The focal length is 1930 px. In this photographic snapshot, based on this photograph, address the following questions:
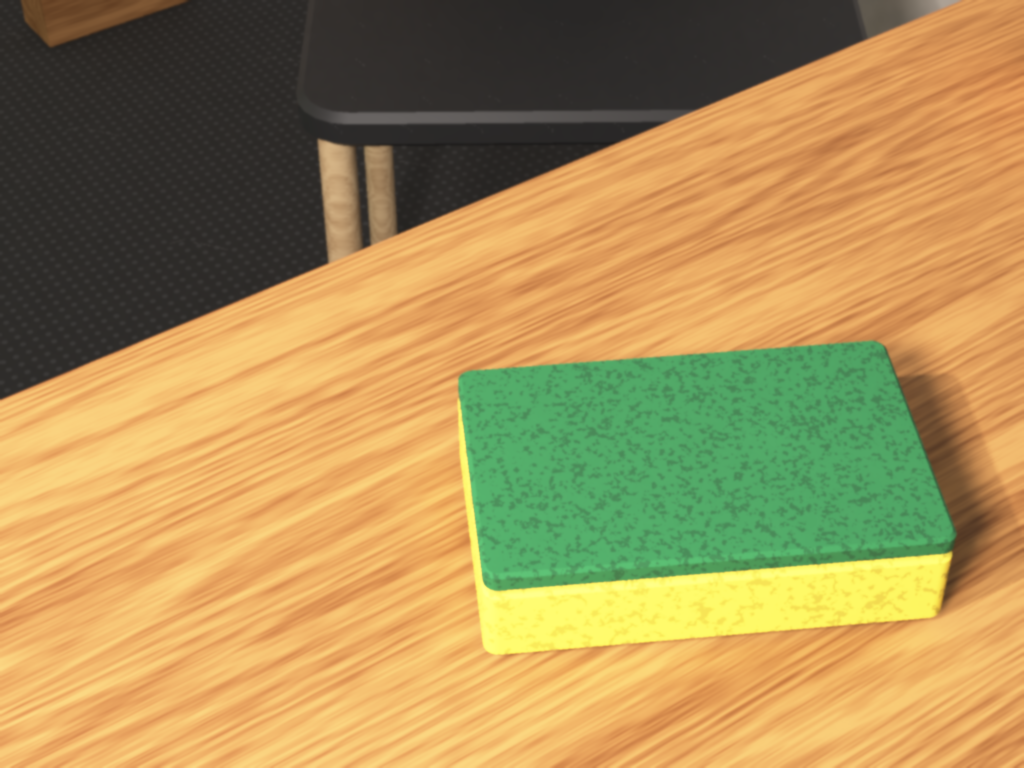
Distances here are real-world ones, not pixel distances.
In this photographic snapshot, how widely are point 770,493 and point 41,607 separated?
0.179 metres

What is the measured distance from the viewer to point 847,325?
0.550 meters

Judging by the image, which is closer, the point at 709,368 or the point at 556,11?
the point at 709,368

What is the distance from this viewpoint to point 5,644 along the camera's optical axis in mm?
464

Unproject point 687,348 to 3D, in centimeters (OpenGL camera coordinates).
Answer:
(4.9, 1.0, -54.3)

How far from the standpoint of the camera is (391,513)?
49.5 centimetres

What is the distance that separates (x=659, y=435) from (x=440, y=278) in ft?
0.384

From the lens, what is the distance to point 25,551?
1.595ft

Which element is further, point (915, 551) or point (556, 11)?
point (556, 11)

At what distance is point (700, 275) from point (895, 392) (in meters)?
0.098

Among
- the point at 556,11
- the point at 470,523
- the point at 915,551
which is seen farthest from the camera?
the point at 556,11

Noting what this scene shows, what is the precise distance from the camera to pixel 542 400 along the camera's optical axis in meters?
0.484

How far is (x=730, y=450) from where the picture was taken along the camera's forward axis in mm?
470

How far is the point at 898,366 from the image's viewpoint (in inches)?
21.12

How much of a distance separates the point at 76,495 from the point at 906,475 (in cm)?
21.1

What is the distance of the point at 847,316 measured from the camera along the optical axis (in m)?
0.553

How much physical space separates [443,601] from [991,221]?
222 mm

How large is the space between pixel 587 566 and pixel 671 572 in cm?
2.0

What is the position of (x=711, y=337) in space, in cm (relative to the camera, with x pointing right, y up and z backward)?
(5.6, 1.3, -54.6)

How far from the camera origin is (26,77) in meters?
2.299

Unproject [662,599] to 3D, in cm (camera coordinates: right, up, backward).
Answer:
(3.5, -5.0, -45.1)

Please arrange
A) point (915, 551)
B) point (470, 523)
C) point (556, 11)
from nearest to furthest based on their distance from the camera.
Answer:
point (915, 551) < point (470, 523) < point (556, 11)
